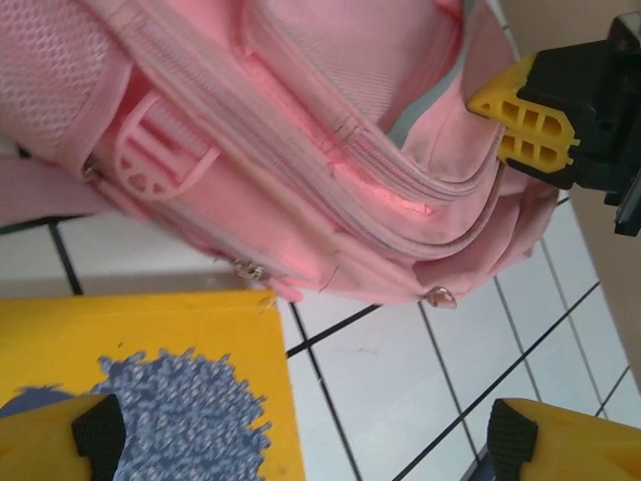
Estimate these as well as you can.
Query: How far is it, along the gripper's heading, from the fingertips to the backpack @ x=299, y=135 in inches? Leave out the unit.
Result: 4.2
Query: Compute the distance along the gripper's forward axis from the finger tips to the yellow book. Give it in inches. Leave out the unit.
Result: 3.0
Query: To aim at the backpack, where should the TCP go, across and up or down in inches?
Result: left by 0.1 / up by 1.6
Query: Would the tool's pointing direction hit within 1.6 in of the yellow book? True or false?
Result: false
